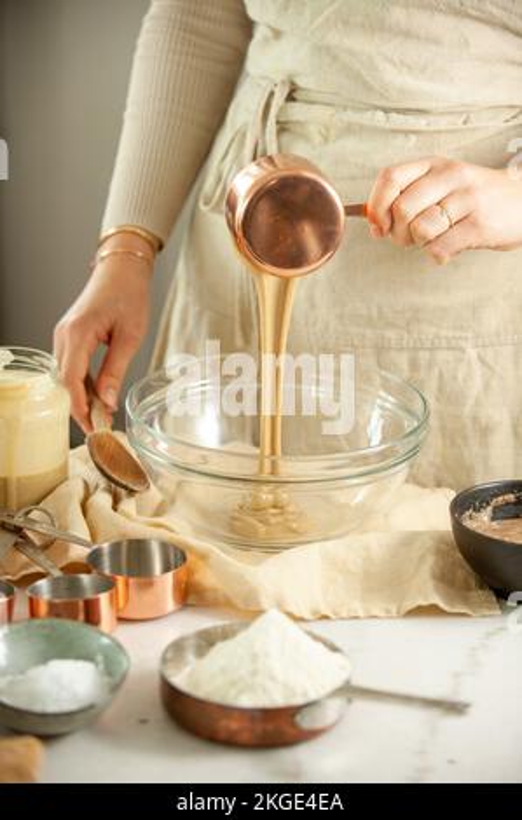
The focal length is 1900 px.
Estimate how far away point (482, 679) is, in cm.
136.8
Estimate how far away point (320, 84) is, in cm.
176.7
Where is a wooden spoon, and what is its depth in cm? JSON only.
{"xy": [112, 452], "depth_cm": 165.6}
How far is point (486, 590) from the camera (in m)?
1.49
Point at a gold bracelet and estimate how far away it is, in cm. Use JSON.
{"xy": [133, 231], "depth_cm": 190.1}
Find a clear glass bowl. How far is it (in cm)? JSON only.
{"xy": [302, 471], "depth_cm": 153.2}
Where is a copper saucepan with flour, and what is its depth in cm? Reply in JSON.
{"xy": [273, 716], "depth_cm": 126.1}
